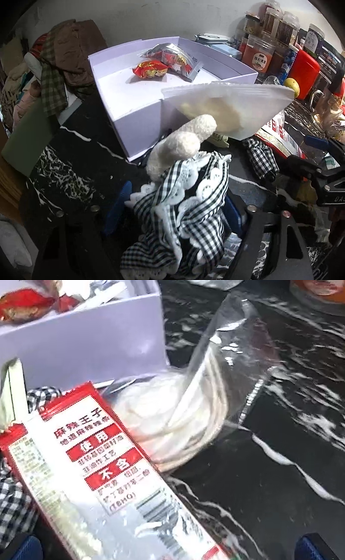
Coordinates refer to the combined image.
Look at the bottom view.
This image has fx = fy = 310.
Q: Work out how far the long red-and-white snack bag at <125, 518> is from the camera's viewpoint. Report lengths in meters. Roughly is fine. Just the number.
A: 0.12
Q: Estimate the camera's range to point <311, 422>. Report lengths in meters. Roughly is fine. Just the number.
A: 0.17
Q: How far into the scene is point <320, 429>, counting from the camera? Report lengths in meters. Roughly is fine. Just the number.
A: 0.17
